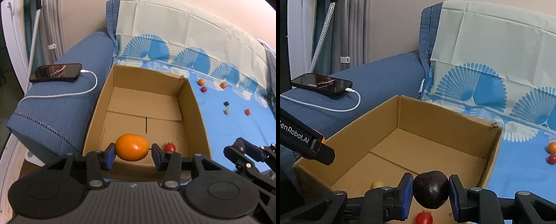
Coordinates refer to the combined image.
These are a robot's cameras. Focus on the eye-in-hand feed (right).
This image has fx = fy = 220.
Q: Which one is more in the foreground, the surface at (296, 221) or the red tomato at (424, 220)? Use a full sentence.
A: In this photo, of the surface at (296, 221) and the red tomato at (424, 220), the one closer to the camera is the surface at (296, 221).
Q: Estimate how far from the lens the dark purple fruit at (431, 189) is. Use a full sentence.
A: From the lens, the dark purple fruit at (431, 189) is about 4.8 inches away.
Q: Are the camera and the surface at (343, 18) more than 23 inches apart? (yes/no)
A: yes
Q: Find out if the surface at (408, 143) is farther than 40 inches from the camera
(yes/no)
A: no
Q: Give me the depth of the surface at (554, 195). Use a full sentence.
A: As far as I can tell, the surface at (554, 195) is 17.3 inches from the camera.
